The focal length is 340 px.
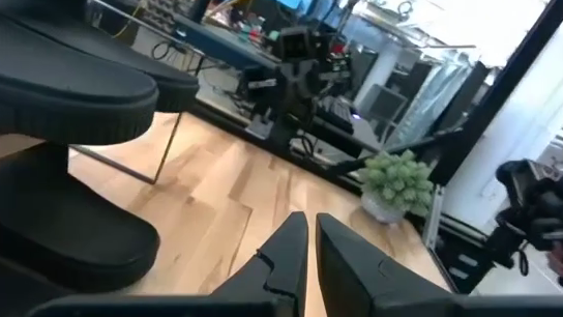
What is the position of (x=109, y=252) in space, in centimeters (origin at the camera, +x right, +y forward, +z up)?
(-13.0, 24.9, -7.1)

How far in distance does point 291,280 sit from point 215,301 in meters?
0.031

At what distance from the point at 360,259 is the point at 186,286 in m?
0.229

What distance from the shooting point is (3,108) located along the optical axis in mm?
159

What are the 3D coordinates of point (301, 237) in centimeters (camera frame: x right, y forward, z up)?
(0.5, 8.4, -2.0)

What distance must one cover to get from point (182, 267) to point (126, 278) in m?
0.048

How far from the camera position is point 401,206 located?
24.68 inches

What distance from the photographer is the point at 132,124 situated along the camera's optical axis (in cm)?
17.7

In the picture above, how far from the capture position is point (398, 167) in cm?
65.0

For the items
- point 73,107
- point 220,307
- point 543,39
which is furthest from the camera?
point 543,39

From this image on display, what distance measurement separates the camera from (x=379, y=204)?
635 millimetres

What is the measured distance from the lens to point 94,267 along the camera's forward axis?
0.233 metres

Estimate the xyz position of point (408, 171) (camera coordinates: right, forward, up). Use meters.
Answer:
(0.243, 0.643, -0.025)

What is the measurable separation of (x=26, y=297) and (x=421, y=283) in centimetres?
23.2

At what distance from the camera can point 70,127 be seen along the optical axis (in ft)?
0.544

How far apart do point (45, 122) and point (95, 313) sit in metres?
0.165

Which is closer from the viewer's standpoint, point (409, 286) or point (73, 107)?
point (409, 286)

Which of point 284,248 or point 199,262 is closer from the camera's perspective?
point 284,248

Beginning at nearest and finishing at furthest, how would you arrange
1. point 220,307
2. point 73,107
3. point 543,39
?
point 220,307 → point 73,107 → point 543,39

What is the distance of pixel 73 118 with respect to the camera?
16.5 centimetres

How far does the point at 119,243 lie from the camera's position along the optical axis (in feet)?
0.852

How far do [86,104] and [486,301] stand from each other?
0.588 ft
